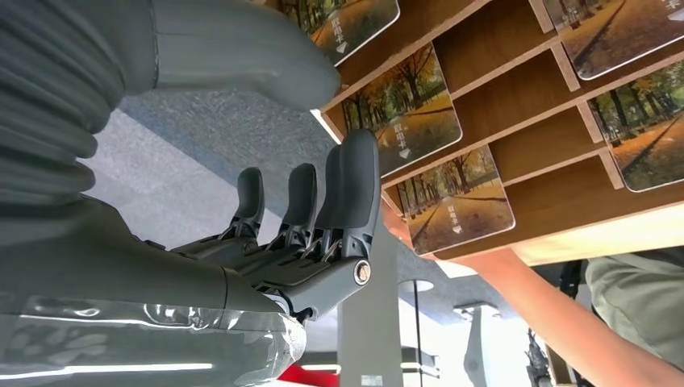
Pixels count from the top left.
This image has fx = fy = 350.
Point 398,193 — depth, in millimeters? 172 mm.
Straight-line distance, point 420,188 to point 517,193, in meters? 0.045 m.
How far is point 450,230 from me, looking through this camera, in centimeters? 15.4 cm.
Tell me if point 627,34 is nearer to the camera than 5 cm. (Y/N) N.
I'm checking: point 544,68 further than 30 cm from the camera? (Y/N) N.
